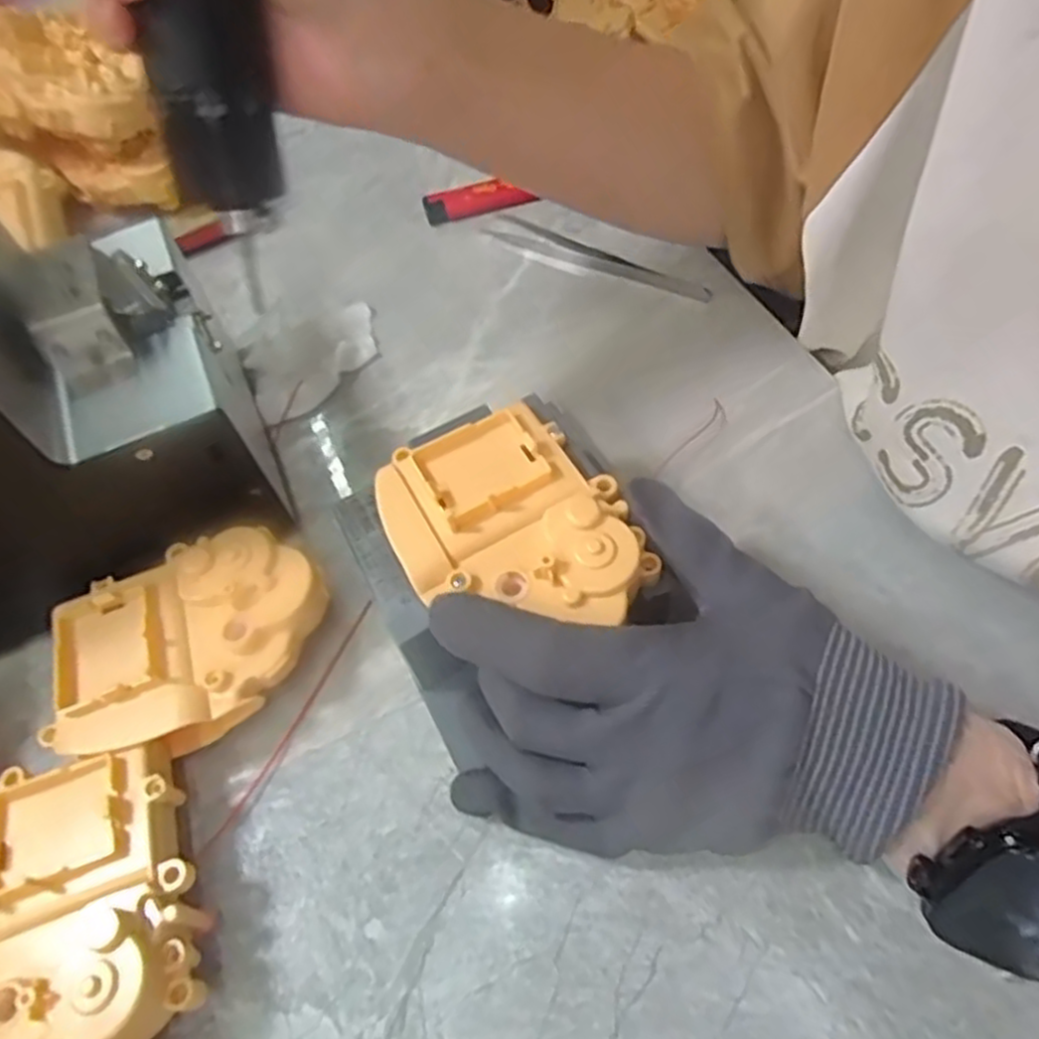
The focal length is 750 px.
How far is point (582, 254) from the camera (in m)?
0.395
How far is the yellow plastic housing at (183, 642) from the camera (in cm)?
27.9
